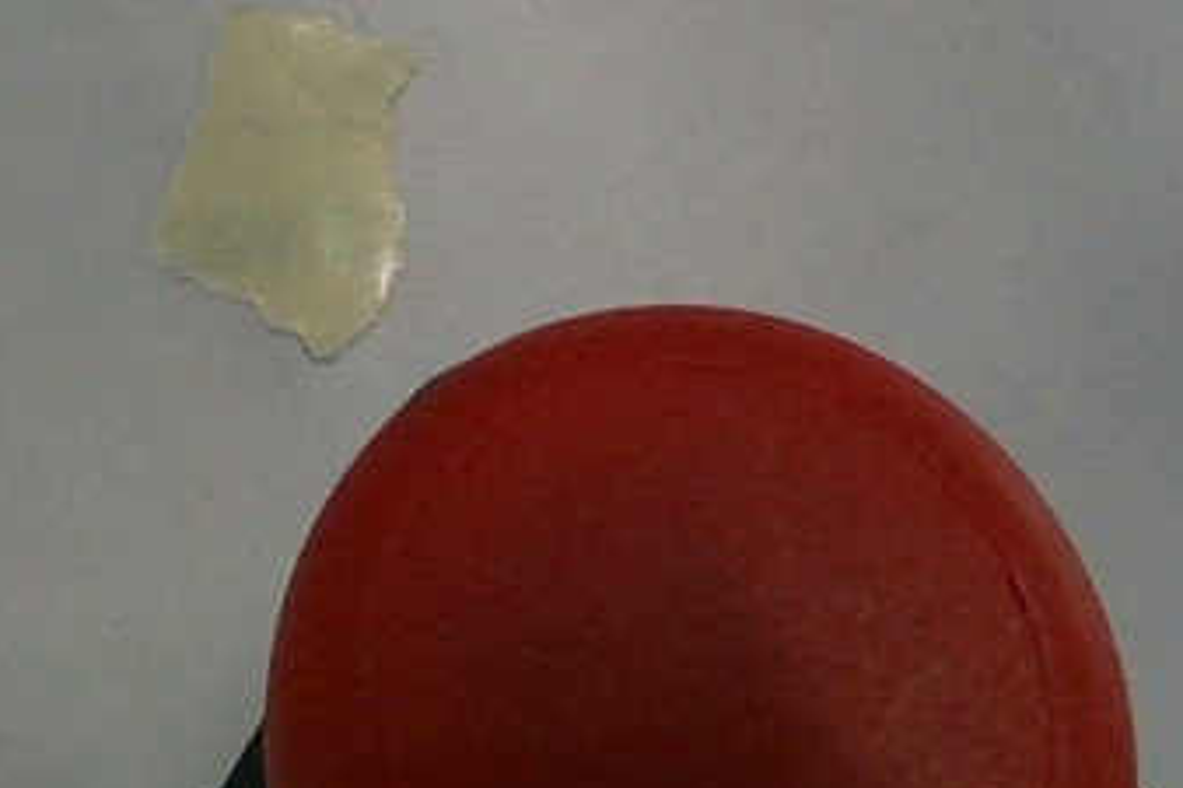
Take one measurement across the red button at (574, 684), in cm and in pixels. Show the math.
Real span: about 3.7 cm
Edge pixels: (271, 684), (1121, 684)
Apparent span = 1121 - 271 = 850 px
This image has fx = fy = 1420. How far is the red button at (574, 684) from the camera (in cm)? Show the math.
Depth = focal length * real span / apparent span = 1420 * 3.7 / 850 = 6.2 cm
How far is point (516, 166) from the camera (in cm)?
14.1
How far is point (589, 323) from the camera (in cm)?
7.2
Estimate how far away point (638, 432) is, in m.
0.067
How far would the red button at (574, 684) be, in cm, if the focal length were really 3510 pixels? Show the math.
Depth = focal length * real span / apparent span = 3510 * 3.7 / 850 = 15.3 cm
